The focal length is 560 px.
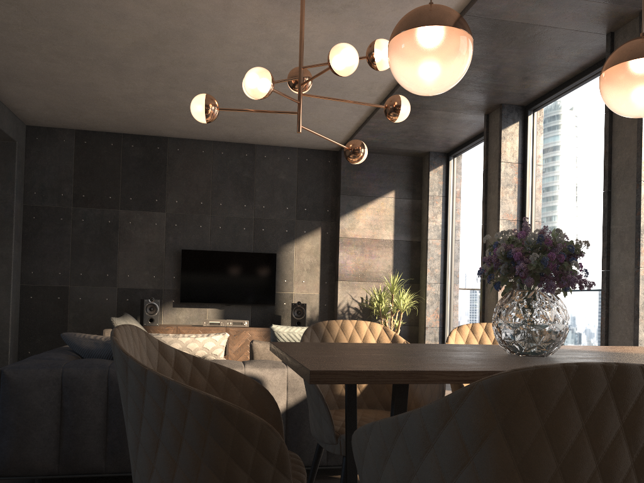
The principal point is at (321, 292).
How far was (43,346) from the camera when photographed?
7091 millimetres

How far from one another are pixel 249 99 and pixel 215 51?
115 cm

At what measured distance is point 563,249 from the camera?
5.26ft

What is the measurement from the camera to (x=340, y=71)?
3332 millimetres

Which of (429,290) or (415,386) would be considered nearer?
(415,386)

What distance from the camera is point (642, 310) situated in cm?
384

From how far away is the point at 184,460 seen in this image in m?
1.28

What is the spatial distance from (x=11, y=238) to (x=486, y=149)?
569 cm

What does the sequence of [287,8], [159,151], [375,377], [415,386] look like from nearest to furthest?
1. [375,377]
2. [415,386]
3. [287,8]
4. [159,151]

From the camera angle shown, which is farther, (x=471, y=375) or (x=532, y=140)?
(x=532, y=140)

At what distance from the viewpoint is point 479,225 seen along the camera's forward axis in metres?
6.77

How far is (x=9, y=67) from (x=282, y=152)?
344 cm

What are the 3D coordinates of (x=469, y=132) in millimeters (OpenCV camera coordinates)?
(1786, -1938, 6725)

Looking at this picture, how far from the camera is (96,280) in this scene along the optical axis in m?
7.23

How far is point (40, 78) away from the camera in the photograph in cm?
553

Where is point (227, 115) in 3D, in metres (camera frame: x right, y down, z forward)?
(-1.11, -2.07, 6.49)

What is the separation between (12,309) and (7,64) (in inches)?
116

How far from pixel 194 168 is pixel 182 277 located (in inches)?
58.7

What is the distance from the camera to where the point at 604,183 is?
13.8ft

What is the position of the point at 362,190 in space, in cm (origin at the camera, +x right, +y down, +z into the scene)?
(57, -143, 776)

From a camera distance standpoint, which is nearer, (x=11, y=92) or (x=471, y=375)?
(x=471, y=375)

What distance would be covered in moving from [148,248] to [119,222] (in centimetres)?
49

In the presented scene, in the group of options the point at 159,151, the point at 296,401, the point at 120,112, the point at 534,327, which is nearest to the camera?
the point at 534,327
